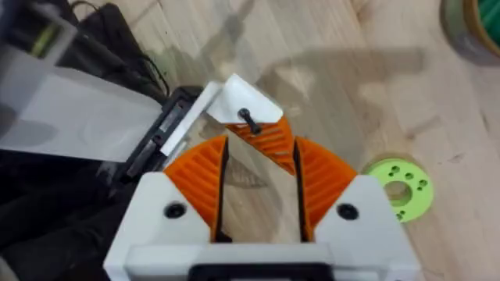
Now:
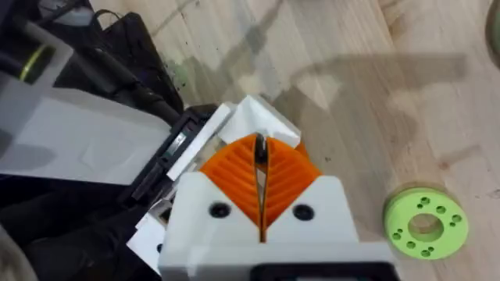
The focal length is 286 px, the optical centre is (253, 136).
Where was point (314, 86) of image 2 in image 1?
[292, 71]
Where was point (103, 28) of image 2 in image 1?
[79, 19]
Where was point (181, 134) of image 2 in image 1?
[172, 112]
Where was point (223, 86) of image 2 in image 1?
[204, 73]
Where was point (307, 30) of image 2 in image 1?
[282, 17]
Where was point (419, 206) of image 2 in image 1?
[390, 174]
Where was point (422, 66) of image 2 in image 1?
[388, 48]
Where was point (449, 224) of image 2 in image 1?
[417, 189]
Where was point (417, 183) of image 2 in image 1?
[388, 154]
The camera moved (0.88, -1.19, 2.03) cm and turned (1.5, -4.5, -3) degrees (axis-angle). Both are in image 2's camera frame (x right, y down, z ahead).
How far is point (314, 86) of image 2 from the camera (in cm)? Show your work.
Same point in image 1: (292, 71)
Lens distortion: small
Corrected for the turn = (292, 71) rotated by (-1.5, 4.5, 3) degrees = (318, 81)
Disparity in y = 81 - 86 = -5 px, too small to triangulate
Depth by eye ≈ 35.6 cm
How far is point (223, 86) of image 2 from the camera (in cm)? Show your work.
Same point in image 1: (204, 73)
Lens distortion: small
Corrected for the turn = (204, 73) rotated by (-1.5, 4.5, 3) degrees = (230, 80)
Disparity in x = 230 - 223 = 7 px, too small to triangulate
Depth by eye ≈ 39.1 cm
